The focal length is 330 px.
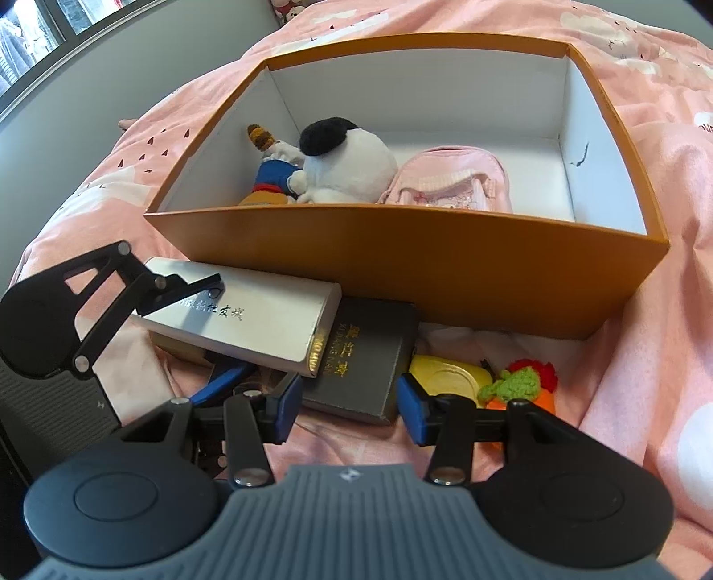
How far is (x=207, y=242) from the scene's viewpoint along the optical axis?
7.66 inches

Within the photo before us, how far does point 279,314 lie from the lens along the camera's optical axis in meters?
0.186

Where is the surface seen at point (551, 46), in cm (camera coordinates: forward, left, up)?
(17.6, -16.6, 20.9)

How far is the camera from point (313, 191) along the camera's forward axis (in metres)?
0.217

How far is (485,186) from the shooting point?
186 millimetres

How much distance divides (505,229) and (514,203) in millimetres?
155

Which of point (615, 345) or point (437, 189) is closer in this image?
point (615, 345)

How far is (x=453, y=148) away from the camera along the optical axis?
0.226m

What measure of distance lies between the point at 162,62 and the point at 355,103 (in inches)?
57.21

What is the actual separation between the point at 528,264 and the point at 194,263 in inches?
8.23

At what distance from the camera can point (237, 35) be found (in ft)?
4.390

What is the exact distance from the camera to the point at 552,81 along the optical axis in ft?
0.673

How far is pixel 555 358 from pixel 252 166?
0.293 m

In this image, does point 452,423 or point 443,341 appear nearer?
point 452,423

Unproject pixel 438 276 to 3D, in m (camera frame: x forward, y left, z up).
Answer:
(0.164, -0.044, 0.012)

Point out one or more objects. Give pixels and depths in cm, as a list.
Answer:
- panda plush [352,165]: 20.4 cm
- small doll [272,179]: 25.5 cm
- dark book [361,357]: 18.8 cm
- pink pouch [450,183]: 19.5 cm
- white case [250,321]: 18.6 cm

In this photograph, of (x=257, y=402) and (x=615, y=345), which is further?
(x=615, y=345)

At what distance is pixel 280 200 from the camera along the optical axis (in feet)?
0.799
